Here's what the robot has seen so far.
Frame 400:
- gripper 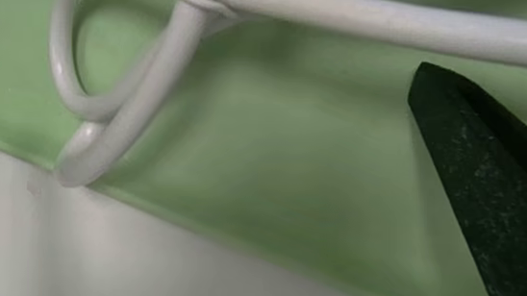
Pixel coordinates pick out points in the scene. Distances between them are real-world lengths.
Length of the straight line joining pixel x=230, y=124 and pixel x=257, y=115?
0.7 cm.
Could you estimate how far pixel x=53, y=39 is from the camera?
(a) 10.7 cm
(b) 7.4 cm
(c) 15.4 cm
(c) 15.4 cm
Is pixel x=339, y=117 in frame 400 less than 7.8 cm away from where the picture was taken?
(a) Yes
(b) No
(b) No
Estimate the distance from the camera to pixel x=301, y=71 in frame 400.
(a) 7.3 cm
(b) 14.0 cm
(b) 14.0 cm
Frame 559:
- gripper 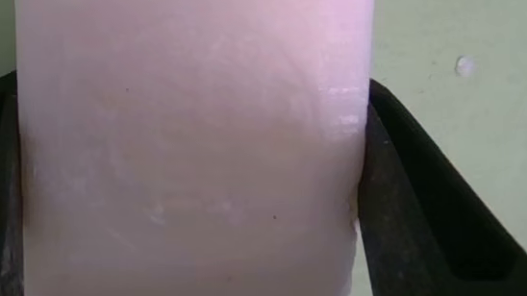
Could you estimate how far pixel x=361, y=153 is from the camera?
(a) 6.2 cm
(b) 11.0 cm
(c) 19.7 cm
(b) 11.0 cm
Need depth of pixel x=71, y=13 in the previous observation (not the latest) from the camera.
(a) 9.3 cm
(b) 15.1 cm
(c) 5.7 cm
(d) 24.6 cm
(b) 15.1 cm
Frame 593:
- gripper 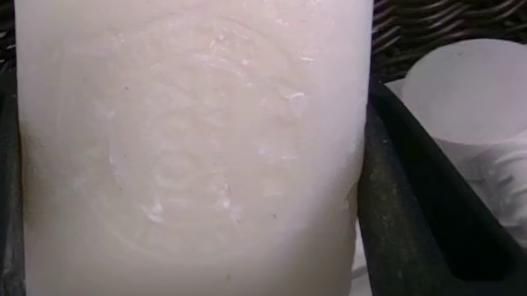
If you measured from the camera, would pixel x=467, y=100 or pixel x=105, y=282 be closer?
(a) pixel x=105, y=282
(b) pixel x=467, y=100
(a) pixel x=105, y=282
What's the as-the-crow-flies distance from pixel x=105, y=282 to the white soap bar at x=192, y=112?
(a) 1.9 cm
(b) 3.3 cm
(b) 3.3 cm
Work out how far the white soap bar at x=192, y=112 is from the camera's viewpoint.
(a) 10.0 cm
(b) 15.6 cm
(a) 10.0 cm
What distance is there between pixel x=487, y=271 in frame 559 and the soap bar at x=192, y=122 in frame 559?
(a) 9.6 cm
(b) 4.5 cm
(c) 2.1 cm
(b) 4.5 cm
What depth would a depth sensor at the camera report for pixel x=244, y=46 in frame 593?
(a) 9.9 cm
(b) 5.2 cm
(a) 9.9 cm
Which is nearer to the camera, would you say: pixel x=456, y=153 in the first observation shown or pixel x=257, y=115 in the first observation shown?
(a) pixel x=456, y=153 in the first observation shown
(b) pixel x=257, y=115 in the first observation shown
(a) pixel x=456, y=153 in the first observation shown
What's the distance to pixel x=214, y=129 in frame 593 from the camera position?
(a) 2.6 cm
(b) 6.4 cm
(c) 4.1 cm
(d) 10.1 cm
(d) 10.1 cm
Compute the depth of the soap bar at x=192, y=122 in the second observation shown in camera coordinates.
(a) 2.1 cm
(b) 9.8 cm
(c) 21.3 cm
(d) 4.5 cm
(b) 9.8 cm
